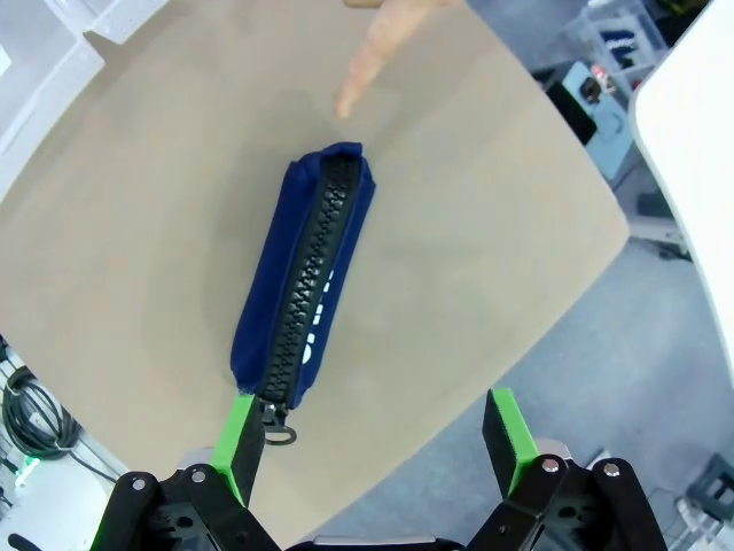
how far between the point at (421, 393) and the point at (657, 356)
(Unit: inches) Format: JSON
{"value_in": 66.0}
Depth comparison between the point at (203, 428) and the point at (127, 45): which is farther? Format: JSON
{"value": "point at (203, 428)"}
Estimate the distance between the camera and the point at (421, 393). (Unit: inches) Format: JSON
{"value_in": 16.0}
What's the as-the-crow-flies distance from the point at (653, 385) to the point at (217, 91), in inches? Format: JSON
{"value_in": 78.2}
I want to know how far the point at (217, 91) is from the camera. (Unit: inches) Format: JSON
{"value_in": 12.8}
what depth is the point at (653, 385) at
(Unit: inches) Format: JSON
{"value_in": 61.0}
What's the depth to the point at (624, 294), in inches? Format: JSON
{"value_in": 56.3}
